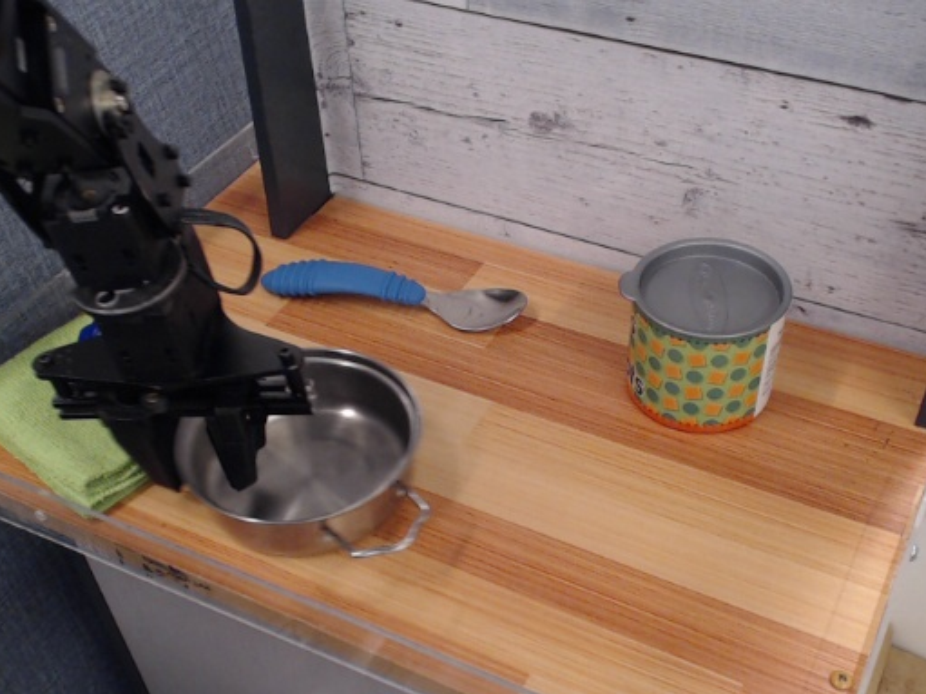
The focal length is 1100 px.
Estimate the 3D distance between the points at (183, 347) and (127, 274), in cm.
3.7
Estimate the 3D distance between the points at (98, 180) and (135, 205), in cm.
1.5
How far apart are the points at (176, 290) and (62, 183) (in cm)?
4.9
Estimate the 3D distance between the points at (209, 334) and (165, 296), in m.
0.046
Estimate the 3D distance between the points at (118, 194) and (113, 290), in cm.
3.6
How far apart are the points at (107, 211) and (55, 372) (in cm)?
9.5
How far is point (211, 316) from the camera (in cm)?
42.2
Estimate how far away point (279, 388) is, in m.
0.426
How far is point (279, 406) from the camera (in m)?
0.427
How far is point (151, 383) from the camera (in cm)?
40.9
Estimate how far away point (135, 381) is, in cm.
41.0
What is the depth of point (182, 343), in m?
0.395
